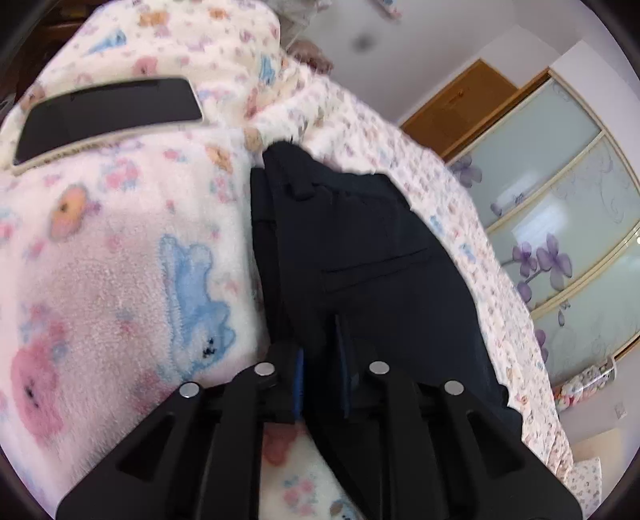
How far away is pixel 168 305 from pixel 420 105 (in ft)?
11.478

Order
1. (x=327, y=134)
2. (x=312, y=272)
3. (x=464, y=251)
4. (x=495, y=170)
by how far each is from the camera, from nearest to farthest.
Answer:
1. (x=312, y=272)
2. (x=327, y=134)
3. (x=464, y=251)
4. (x=495, y=170)

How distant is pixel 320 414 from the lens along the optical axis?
0.097 meters

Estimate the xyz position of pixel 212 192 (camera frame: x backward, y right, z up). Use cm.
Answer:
(-11.3, -5.4, 3.5)

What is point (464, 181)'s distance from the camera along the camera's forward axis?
1.845 meters

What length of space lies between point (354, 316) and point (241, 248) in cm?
6.8

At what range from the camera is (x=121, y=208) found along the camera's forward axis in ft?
0.237

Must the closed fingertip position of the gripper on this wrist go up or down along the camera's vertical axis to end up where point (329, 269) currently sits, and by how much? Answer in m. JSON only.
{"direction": "up", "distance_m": 0.031}

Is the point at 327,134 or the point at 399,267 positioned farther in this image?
the point at 327,134

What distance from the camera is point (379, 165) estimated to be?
1.203 feet

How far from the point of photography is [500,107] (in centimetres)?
142.9

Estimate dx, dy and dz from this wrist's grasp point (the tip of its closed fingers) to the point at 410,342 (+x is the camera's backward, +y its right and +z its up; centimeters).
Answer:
(-0.9, 5.6, -1.5)

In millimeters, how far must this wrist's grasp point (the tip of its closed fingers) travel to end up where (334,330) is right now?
18

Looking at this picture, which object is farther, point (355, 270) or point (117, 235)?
point (355, 270)

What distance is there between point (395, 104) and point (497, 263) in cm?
244.1

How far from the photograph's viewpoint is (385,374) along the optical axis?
72 millimetres

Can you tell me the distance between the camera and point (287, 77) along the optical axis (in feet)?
0.873

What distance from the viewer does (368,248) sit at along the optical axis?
0.164 metres

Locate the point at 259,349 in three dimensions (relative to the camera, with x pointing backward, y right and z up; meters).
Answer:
(-0.100, -0.026, -0.038)

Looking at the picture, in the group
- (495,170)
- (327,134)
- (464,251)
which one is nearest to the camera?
(327,134)

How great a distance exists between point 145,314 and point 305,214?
105 mm

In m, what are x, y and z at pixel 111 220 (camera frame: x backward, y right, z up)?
(-0.068, -0.079, 0.016)

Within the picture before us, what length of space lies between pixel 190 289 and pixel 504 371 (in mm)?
511

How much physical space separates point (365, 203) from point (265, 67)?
21.4 centimetres

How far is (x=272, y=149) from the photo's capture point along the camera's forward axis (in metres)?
0.159

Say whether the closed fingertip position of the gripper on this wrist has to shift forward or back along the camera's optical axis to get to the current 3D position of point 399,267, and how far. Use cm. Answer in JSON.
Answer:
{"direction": "forward", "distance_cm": 4.1}

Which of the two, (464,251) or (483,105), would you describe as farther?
(483,105)
